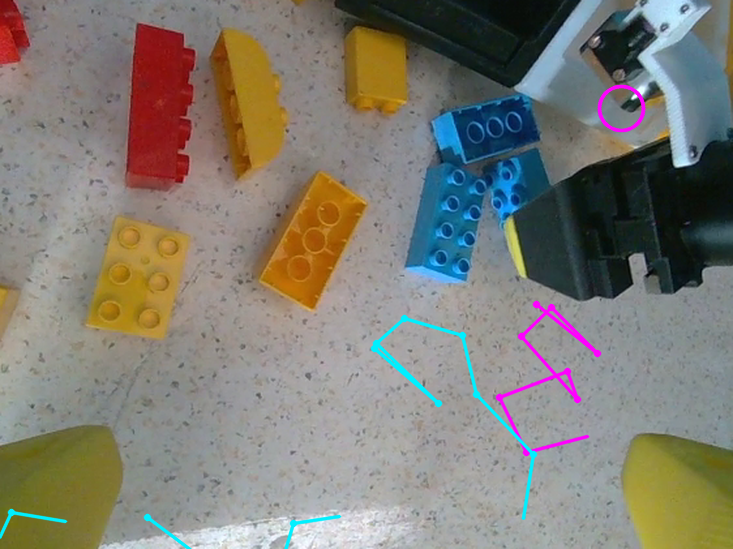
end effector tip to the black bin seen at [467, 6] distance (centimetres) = 26
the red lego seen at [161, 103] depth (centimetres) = 21
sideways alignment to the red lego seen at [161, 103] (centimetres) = left: 9
